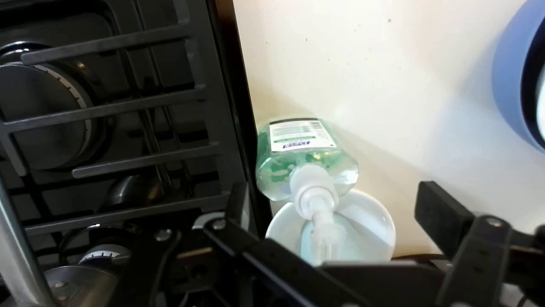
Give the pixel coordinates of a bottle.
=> (300, 155)
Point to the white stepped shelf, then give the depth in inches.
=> white stepped shelf not found
